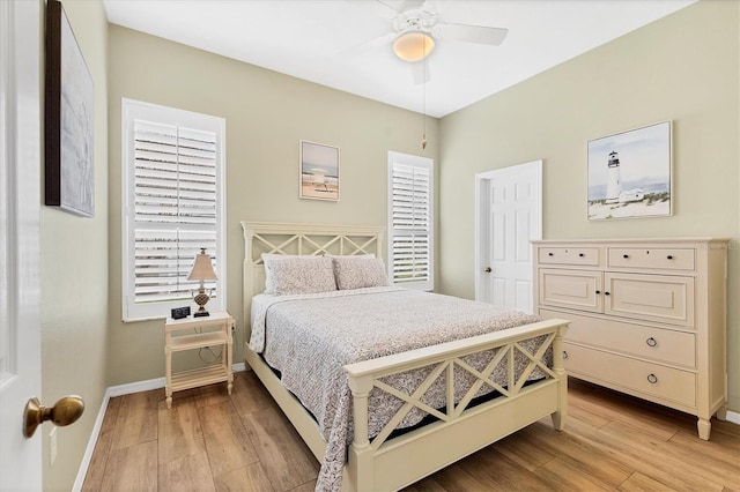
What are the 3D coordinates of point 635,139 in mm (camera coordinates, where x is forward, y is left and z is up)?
(2840, -2227, 898)

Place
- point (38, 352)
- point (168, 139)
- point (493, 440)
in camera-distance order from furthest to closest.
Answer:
point (168, 139), point (493, 440), point (38, 352)

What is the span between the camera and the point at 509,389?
198 centimetres

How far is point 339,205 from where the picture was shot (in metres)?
3.93

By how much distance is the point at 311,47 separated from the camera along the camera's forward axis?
3.07 m

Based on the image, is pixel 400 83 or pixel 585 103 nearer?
pixel 585 103

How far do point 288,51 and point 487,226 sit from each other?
2953 millimetres

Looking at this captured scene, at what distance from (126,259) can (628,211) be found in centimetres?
422

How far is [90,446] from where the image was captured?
6.52 ft

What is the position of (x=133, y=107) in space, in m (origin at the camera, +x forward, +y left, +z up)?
(2.84, 1.98, 1.16)

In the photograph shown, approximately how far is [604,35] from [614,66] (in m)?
0.28

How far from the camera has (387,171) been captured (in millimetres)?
4316

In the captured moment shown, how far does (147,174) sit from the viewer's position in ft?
9.46

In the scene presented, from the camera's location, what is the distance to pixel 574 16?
2676 millimetres

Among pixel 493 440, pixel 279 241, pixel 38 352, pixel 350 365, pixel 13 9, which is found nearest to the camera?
pixel 13 9

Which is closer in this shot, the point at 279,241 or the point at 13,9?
the point at 13,9

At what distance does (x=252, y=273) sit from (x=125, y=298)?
1.02m

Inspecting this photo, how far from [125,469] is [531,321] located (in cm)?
254

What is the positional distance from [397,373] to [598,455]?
1.42m

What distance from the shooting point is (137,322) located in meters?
2.83

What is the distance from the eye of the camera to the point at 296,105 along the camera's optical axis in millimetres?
3633

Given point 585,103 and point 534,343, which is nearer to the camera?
point 534,343

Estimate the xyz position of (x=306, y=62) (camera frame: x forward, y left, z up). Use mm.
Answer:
(3328, 620, 1803)
